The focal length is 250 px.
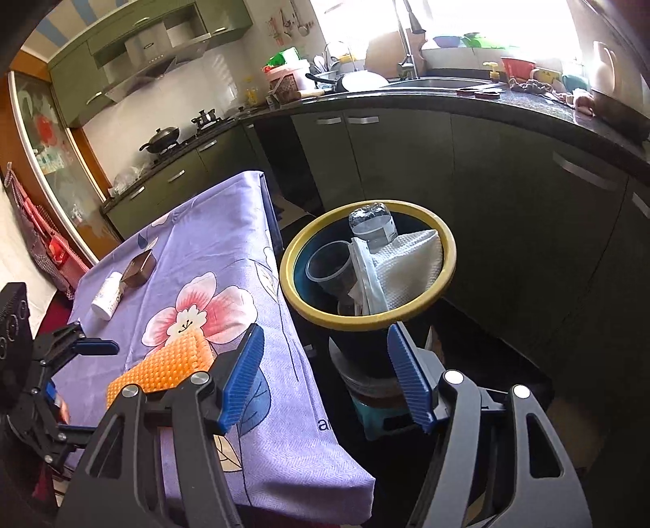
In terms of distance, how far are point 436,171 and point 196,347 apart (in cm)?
64.0

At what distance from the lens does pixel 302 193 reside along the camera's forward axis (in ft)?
4.93

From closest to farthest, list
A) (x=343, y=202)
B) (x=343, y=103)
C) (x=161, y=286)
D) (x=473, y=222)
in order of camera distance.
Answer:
(x=161, y=286) < (x=473, y=222) < (x=343, y=103) < (x=343, y=202)

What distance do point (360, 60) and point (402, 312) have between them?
1453 millimetres

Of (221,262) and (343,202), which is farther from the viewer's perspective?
(343,202)

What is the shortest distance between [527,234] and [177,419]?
0.64 metres

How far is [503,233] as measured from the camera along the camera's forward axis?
1.596 feet

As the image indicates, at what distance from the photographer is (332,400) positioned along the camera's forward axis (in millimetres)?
806

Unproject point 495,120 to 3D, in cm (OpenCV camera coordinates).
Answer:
(33.4, -28.7, 33.6)

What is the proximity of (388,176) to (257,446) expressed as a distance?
30.91 inches

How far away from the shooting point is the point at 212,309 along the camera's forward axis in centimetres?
25.6

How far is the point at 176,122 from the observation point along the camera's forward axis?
5.626 feet

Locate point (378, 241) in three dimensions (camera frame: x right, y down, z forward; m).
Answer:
(0.082, -0.038, 0.361)

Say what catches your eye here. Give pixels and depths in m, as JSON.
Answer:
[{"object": "bin", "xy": [406, 313], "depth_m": 0.236}, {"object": "wrapper", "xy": [368, 280], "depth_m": 0.310}]

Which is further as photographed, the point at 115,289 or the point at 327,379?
the point at 327,379

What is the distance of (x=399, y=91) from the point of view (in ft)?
1.68

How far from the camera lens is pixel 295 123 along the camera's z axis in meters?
1.00

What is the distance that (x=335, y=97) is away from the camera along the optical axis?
0.72m
